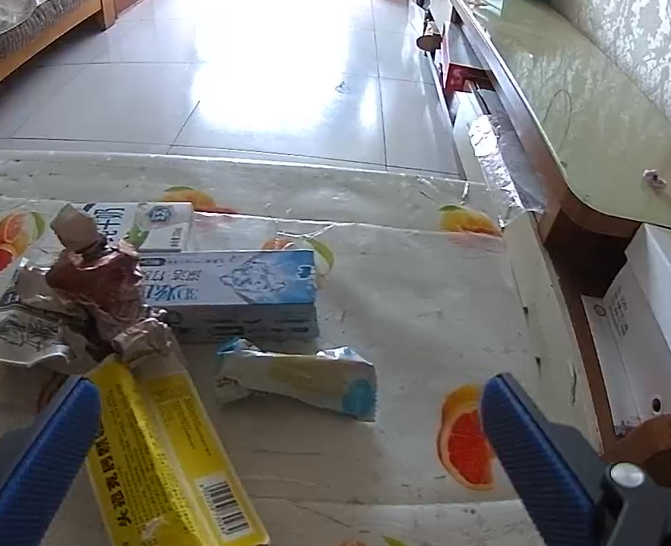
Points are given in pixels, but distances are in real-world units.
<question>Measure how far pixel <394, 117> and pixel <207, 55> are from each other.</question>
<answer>approx. 81.2 cm</answer>
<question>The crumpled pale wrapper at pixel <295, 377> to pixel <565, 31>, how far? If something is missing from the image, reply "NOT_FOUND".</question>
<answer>approx. 131.9 cm</answer>
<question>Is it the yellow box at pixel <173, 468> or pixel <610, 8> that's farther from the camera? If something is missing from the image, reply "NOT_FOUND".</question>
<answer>pixel <610, 8></answer>
